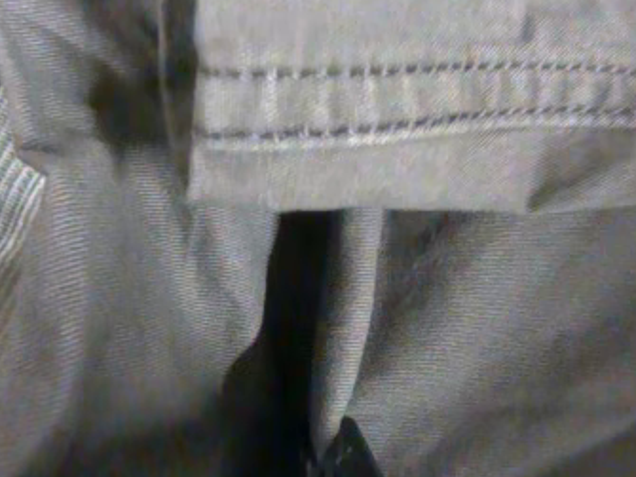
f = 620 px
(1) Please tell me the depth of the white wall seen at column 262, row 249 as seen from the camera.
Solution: not visible
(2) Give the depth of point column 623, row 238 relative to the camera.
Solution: about 0.125 m
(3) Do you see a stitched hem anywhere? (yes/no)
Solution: yes
